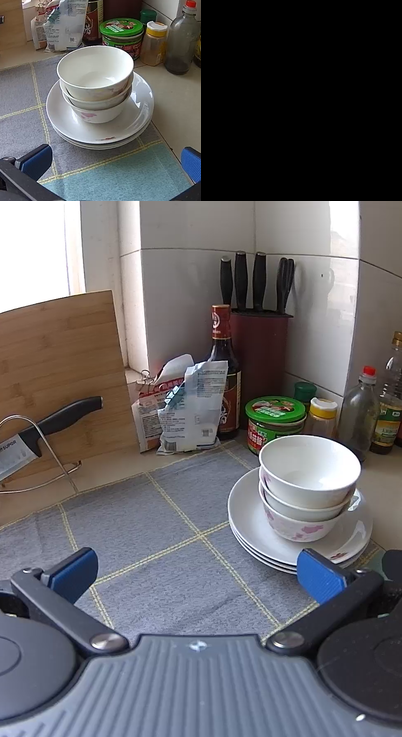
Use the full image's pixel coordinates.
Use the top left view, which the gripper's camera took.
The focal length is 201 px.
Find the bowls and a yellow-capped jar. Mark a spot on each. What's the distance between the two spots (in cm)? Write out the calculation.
Bowls: pixel (96, 72), depth: about 32.3 cm
Yellow-capped jar: pixel (155, 42), depth: about 43.7 cm
Gap in the image plane: about 14.8 cm
Depth gap = 43.7 - 32.3 = 11.4 cm
Distance = sqrt(gap in the image plane^2 + depth gap^2) = sqrt(14.8^2 + 11.4^2) = 18.7 cm
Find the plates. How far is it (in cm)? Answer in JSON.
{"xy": [138, 115], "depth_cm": 32.3}
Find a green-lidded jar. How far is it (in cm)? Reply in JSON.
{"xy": [121, 34], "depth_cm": 42.2}
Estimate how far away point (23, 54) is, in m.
0.500
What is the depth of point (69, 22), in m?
0.457
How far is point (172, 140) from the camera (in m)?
0.333
